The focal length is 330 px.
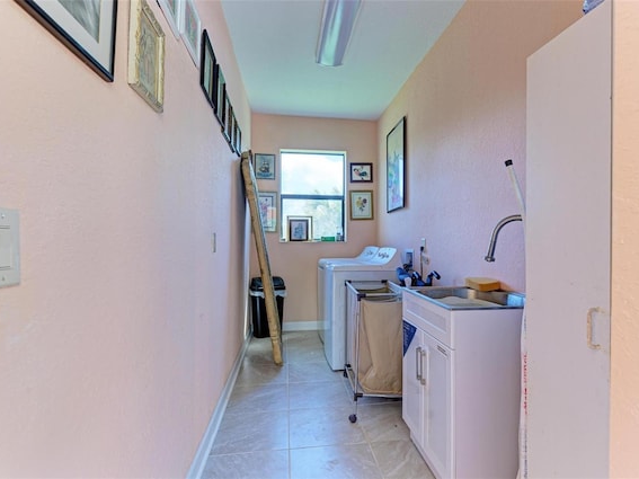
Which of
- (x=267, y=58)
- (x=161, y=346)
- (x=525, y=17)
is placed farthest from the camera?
(x=267, y=58)

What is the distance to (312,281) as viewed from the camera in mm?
4204

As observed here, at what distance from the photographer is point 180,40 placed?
138cm

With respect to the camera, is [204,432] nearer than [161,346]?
No

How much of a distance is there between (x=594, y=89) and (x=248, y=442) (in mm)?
2203

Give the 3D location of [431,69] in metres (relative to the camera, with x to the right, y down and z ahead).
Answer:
(0.91, -1.38, 2.60)

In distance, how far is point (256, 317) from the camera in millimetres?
3839

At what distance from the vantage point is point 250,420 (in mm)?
2129

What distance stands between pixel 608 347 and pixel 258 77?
10.8 feet

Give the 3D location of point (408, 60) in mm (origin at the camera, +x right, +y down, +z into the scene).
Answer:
(773, -1545, 2778)

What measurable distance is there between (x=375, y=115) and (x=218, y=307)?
121 inches

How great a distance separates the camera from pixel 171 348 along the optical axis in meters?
1.29

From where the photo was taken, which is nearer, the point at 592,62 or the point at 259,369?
the point at 592,62

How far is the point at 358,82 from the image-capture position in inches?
126

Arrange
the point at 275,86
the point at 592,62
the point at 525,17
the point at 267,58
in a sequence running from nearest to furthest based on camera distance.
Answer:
1. the point at 592,62
2. the point at 525,17
3. the point at 267,58
4. the point at 275,86

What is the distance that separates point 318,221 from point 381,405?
8.08ft

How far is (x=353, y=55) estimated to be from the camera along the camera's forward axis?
2.72 m

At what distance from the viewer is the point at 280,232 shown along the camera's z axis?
13.6 ft

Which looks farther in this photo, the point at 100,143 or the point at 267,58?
the point at 267,58

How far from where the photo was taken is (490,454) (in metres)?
1.40

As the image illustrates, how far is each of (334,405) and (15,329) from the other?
213 centimetres

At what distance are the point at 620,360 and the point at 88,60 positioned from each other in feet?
4.38

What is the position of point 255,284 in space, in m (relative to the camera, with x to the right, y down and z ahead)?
(-0.74, 0.52, 3.82)
